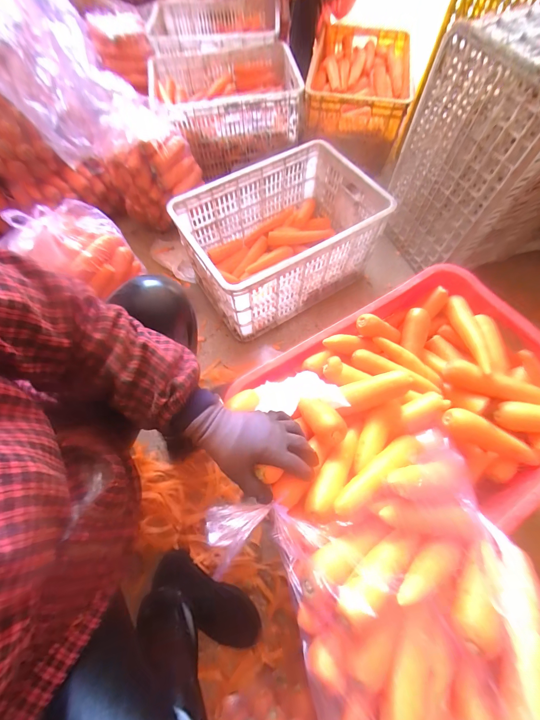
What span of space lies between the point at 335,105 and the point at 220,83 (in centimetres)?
60.4

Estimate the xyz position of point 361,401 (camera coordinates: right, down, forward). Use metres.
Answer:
(0.149, 0.067, 0.461)

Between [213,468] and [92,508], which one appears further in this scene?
[213,468]

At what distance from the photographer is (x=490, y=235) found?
80.2 centimetres

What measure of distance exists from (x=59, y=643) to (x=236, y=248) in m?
0.943

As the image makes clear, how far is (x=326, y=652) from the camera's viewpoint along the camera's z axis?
30.5cm

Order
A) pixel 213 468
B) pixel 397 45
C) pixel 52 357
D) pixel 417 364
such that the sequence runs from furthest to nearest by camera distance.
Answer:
pixel 397 45
pixel 213 468
pixel 417 364
pixel 52 357

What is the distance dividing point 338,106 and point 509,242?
29.67 inches

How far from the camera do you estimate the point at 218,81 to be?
1.239m

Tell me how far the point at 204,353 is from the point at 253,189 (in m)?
0.521

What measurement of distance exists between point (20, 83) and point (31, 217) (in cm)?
45.7

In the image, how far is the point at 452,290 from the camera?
2.016 ft

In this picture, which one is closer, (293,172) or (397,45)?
(293,172)

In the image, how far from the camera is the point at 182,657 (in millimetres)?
407

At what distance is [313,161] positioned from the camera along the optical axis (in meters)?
0.900

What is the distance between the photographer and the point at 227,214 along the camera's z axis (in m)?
0.884

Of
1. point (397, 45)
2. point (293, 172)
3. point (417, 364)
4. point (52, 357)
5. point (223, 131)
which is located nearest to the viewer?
point (52, 357)

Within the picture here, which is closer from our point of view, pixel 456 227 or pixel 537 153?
pixel 537 153

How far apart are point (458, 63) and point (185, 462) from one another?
1.145 meters

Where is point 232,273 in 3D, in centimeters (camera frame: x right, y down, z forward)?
(-12.2, -28.0, 91.0)

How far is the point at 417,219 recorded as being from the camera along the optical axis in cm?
90.5

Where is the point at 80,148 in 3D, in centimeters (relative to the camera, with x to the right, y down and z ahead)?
(-53.6, -59.7, 79.8)

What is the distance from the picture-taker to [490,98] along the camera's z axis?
1.979 ft
